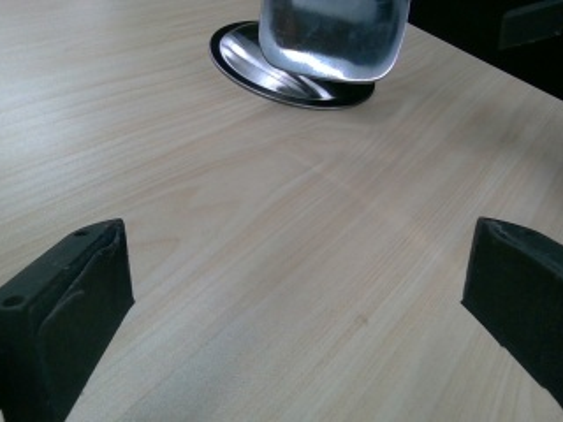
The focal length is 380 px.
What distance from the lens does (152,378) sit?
5.47 inches

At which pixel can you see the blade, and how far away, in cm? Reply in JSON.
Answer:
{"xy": [333, 36], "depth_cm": 27.9}

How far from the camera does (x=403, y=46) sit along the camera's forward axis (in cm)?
42.1

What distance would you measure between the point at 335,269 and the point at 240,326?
58mm

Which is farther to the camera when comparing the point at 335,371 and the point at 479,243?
the point at 335,371

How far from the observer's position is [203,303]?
0.16m

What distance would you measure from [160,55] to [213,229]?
17.9cm

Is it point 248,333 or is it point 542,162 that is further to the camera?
point 542,162

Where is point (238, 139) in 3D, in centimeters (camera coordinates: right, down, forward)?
(-2.8, -4.6, 24.6)

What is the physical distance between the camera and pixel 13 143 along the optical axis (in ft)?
0.65

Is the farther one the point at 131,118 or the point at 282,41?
the point at 282,41

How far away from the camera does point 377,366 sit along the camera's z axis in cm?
16.4

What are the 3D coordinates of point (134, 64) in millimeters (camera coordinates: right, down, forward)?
(-110, -110, 278)

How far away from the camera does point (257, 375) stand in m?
0.15

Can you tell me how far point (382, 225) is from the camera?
224 mm

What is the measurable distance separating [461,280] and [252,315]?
0.12 meters

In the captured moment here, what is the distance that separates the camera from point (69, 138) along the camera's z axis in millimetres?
212

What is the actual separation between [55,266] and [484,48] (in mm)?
571
